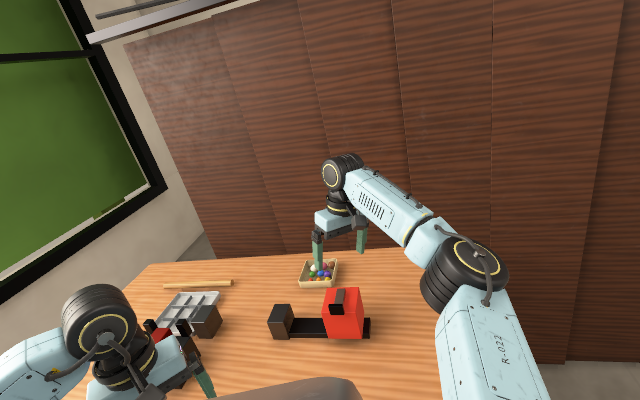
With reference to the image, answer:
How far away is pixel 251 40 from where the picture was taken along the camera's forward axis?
3.399 ft

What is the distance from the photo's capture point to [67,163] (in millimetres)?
2427

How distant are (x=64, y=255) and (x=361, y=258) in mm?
1947

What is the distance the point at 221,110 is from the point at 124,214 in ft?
5.614

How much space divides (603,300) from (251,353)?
4.352ft

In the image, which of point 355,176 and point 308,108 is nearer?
point 355,176

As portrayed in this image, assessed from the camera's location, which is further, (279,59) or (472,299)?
(279,59)

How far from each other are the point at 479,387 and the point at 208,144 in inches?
48.43

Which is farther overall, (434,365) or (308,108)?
(308,108)

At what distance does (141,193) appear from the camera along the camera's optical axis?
8.682 ft

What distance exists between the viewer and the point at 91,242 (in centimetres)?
218.5

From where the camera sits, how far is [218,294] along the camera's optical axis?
109.8 centimetres

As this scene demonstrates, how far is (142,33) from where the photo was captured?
284.7 centimetres

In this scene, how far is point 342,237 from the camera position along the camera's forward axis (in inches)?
52.26

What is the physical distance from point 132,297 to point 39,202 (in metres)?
1.628

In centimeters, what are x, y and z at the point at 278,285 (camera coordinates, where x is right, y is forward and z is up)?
(-14.7, 110.1, -30.2)

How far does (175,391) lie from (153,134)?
101.39 inches

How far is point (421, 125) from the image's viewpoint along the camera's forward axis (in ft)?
3.335

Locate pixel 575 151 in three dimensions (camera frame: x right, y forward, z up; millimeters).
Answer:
(789, 963, 150)

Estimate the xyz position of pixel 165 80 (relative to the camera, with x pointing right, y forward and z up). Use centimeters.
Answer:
(-59.0, 119.0, 45.6)

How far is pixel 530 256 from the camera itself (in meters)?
1.155

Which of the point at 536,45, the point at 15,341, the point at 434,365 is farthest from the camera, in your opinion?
the point at 15,341

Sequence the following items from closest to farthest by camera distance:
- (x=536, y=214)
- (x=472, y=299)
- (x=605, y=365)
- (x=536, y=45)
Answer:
(x=472, y=299) < (x=536, y=45) < (x=536, y=214) < (x=605, y=365)
